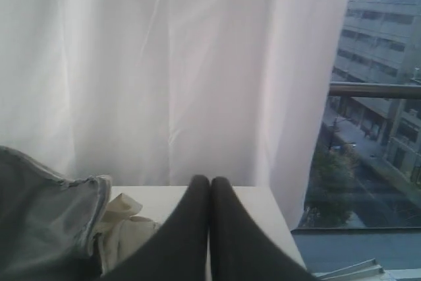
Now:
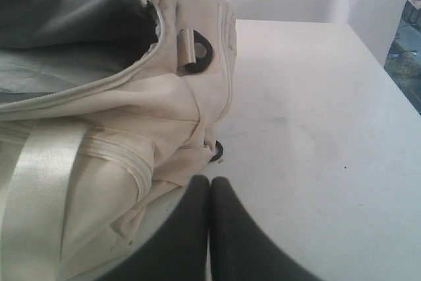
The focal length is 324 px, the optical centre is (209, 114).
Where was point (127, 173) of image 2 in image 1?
out of view
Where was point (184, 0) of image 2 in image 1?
[125, 235]
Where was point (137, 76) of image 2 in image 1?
out of view
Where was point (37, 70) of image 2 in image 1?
out of view
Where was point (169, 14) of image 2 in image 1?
[112, 260]
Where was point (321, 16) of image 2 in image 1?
[249, 175]
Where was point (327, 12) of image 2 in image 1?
[252, 172]
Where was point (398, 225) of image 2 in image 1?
out of view
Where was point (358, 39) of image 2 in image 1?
[277, 204]
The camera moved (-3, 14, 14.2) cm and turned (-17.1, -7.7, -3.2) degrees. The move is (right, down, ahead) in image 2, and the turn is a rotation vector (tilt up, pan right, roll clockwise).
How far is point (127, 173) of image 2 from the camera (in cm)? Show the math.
Same point in image 1: out of view, so can't triangulate
Depth ≈ 21.0 cm
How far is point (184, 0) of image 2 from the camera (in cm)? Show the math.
Same point in image 1: (125, 235)
Lens distortion: small
With the camera's turn undone = (125, 235) rotated by (17.1, 7.7, 3.2) degrees = (171, 128)
Shift in y = 128 - 0 = 128 px
Pixels from centre = 128 - 114 = 14 px
Depth = (focal length × move down - pixels from centre × move ahead) / shift = (324 × 14 - 14 × 14.2) / 128 = (4536 - 198.8) / 128 = 4337.2 / 128 = 33.9 cm
